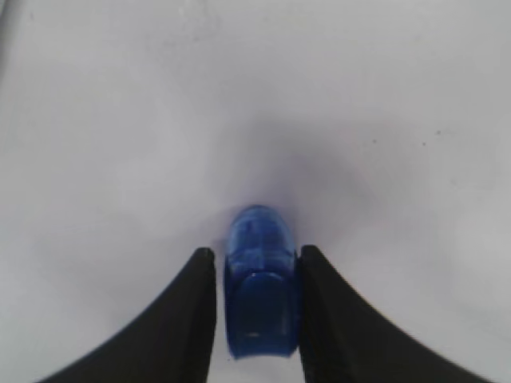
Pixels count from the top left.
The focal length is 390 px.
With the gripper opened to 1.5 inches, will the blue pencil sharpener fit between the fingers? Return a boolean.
True
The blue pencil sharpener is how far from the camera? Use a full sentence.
The depth of the blue pencil sharpener is 4 inches.
